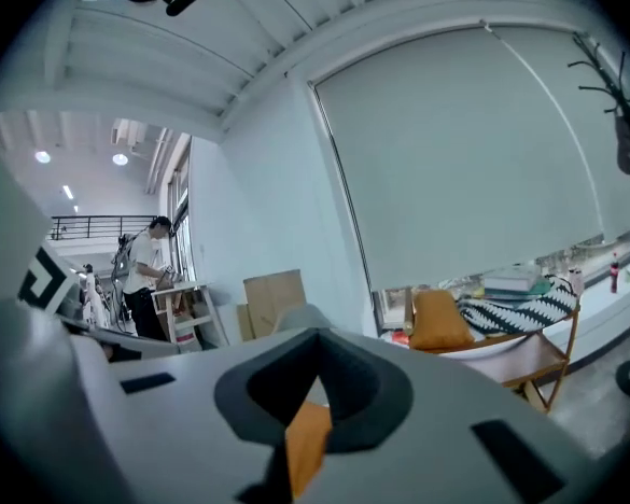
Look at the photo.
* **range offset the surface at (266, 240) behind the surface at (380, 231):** 271 millimetres
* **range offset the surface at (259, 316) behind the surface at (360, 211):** 255 millimetres
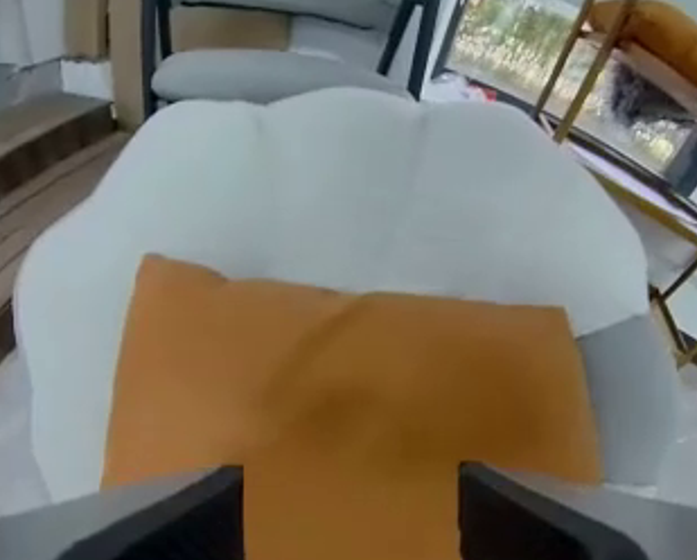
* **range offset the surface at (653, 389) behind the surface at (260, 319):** 85 millimetres
